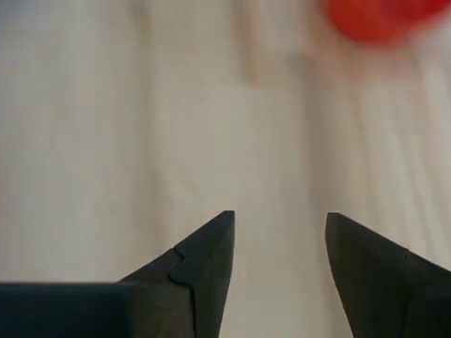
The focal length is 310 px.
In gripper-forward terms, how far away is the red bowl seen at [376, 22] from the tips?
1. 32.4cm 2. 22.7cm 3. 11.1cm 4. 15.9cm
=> 4
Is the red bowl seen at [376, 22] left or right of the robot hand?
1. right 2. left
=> 1
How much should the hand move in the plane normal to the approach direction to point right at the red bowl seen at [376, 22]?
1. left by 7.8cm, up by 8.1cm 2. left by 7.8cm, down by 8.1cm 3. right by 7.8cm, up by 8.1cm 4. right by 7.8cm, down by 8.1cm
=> 3
